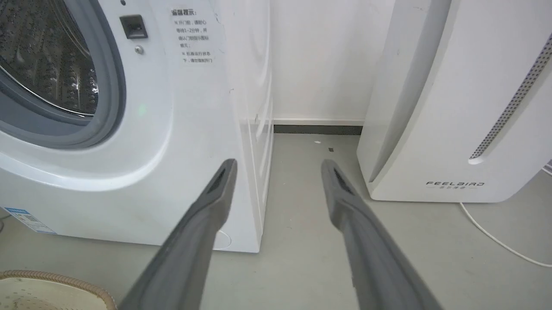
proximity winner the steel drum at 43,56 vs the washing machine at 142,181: the washing machine
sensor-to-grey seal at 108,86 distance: 25.5 cm
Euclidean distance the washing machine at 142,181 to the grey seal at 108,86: 15.2 cm
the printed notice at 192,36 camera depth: 19.7 cm
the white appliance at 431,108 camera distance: 39.0 cm
